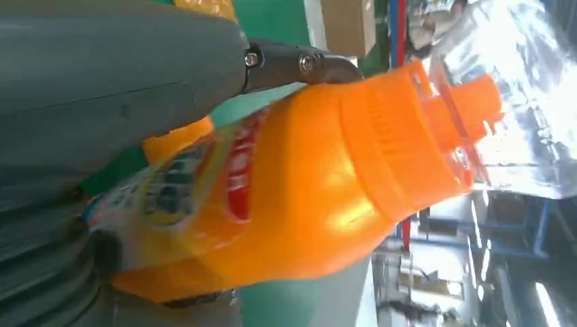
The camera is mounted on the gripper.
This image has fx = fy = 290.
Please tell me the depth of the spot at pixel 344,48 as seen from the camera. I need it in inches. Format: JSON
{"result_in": 30.5}
